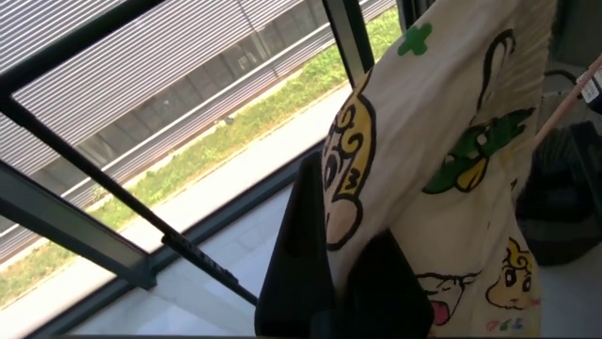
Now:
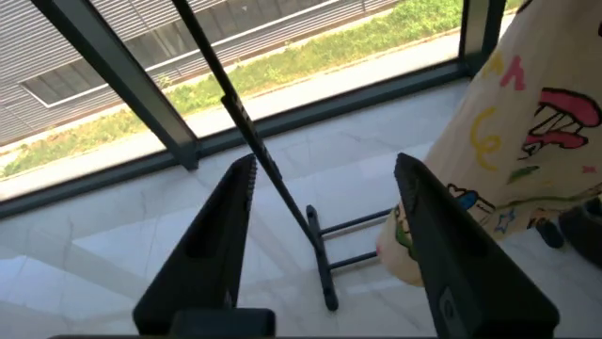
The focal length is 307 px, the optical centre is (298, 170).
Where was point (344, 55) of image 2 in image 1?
[272, 118]
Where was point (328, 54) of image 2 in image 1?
[257, 121]
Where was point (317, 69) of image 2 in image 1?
[251, 137]
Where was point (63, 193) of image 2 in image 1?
out of view
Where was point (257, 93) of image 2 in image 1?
[199, 176]
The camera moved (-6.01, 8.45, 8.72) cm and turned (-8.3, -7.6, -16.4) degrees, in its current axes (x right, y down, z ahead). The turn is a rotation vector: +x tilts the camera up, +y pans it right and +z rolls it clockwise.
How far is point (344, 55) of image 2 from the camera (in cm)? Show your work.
Same point in image 1: (272, 118)
Lens distortion: small
With the camera's turn undone = (272, 118) rotated by (8.3, 7.6, 16.4) degrees = (335, 72)
Parallax in y = 72 − 55 = 17 px
Pixels from centre = 72 − 170 = -98 px
Depth = (focal length × move down − pixels from centre × move ahead) ÷ parallax = (307 × 8.45 − (-98) × 8.72) ÷ 17 = (2594.15 − (-854.56)) ÷ 17 = 3448.71 ÷ 17 = 202.9 cm
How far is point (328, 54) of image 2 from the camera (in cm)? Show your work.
Same point in image 1: (257, 121)
Lens distortion: small
With the camera's turn undone = (257, 121) rotated by (8.3, 7.6, 16.4) degrees = (319, 71)
Parallax in y = 71 − 54 = 17 px
Pixels from centre = 71 − 170 = -99 px
Depth = (focal length × move down − pixels from centre × move ahead) ÷ parallax = (307 × 8.45 − (-99) × 8.72) ÷ 17 = (2594.15 − (-863.28)) ÷ 17 = 3457.43 ÷ 17 = 203.4 cm
